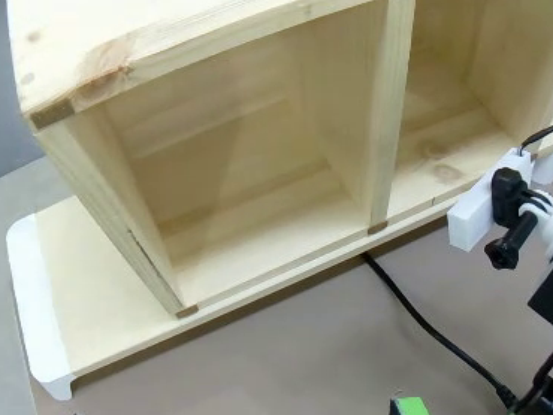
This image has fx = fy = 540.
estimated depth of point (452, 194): 51.1 centimeters
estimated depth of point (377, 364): 48.8 centimeters
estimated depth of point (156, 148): 56.5 centimeters
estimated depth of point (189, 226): 51.8 centimeters
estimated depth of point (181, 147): 56.7 centimeters
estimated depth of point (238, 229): 51.0 centimeters
